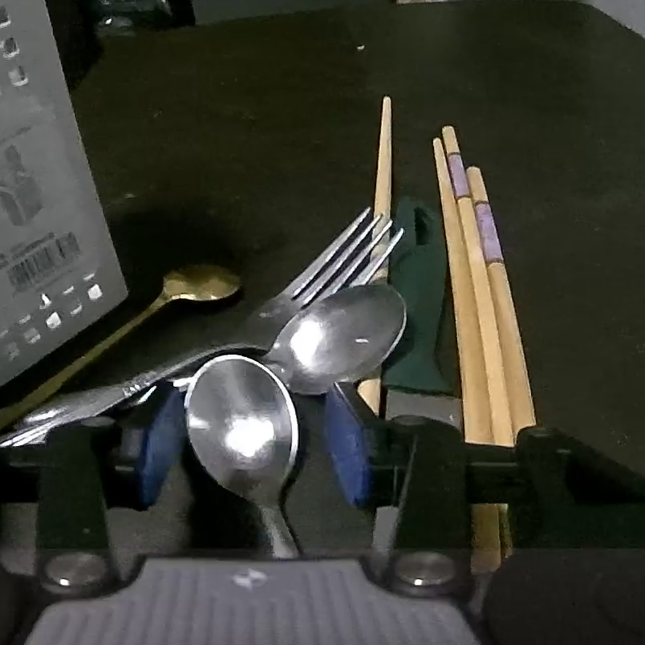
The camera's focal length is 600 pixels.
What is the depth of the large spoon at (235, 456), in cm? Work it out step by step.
Physical size ~ 2.5 cm
Endpoints: (197, 457), (295, 456)
Size in pixels = sqrt((295 - 197)**2 + (457 - 456)**2) = 98 px
Depth = focal length * physical size / size in pixels = 600 * 2.5 / 98 = 15.3 cm
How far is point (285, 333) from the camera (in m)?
0.189
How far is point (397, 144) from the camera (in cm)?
30.1
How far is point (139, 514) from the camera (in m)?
0.150
